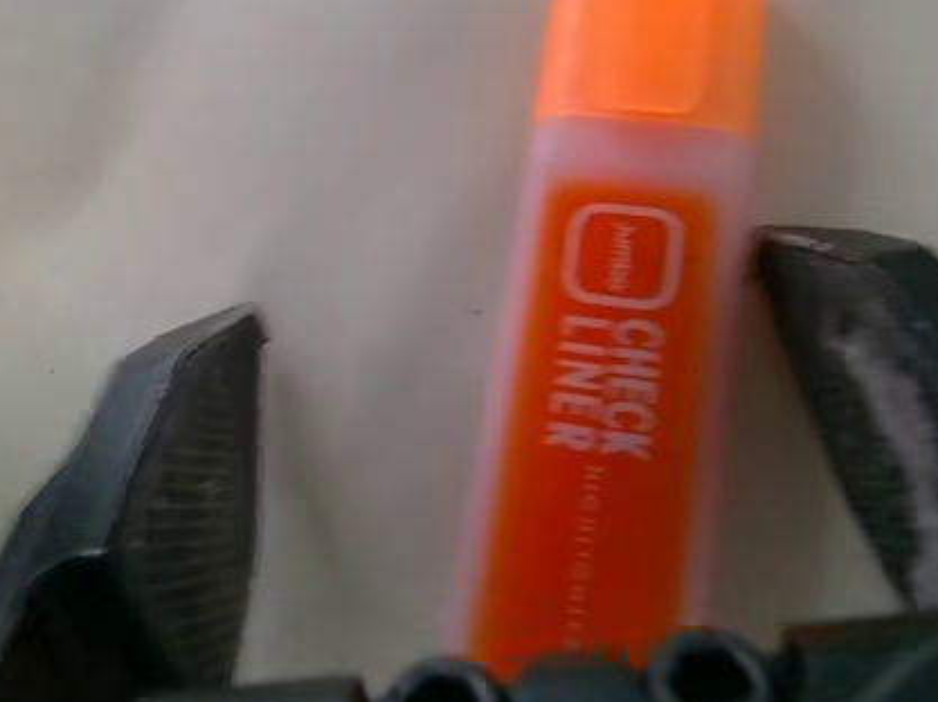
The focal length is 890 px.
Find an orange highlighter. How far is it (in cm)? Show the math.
Position in the image: (626, 289)
Opposite edges: (514, 269), (737, 295)
Apparent size = sqrt((737 - 514)^2 + (295 - 269)^2) = 225 px
Real size ≈ 2.3 cm
Depth = focal length * real size / apparent size = 890 * 2.3 / 225 = 9.1 cm
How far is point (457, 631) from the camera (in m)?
0.090
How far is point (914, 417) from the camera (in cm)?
7.0
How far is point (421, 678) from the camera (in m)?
0.057
